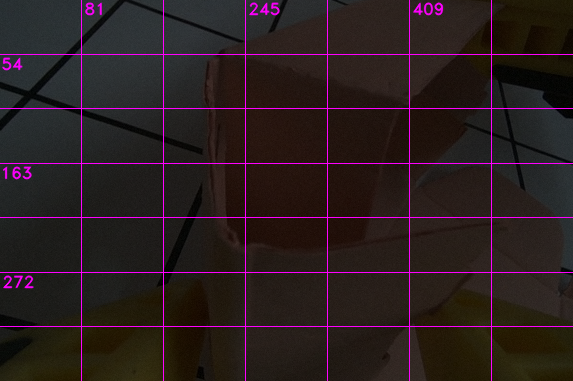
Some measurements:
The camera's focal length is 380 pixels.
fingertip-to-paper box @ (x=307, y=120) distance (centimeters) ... 5.0
